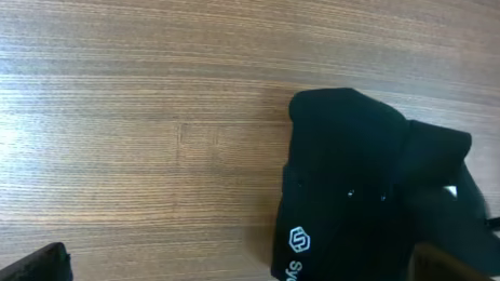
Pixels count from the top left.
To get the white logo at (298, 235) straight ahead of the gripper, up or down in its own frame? down
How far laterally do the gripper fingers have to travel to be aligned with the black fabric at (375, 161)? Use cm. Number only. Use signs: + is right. 13.3
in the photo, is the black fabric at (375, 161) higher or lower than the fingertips Higher.
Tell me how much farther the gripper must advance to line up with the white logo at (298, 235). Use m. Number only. 0.199
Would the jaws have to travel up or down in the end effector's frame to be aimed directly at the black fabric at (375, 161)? down
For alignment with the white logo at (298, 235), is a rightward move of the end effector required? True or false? True.
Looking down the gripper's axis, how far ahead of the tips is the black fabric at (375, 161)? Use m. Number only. 0.234
